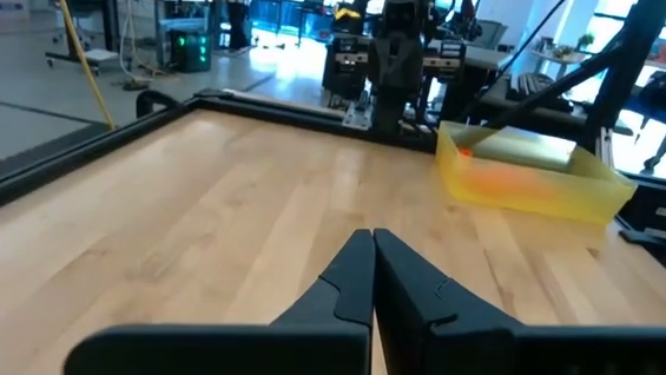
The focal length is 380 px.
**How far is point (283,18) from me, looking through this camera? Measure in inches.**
184.9 inches

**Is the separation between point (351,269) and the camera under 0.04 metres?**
No

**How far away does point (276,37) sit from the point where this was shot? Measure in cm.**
480.0 centimetres

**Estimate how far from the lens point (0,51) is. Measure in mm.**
3991 millimetres

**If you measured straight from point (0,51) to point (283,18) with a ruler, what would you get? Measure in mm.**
3052 millimetres

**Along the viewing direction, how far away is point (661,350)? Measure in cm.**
3.4 centimetres

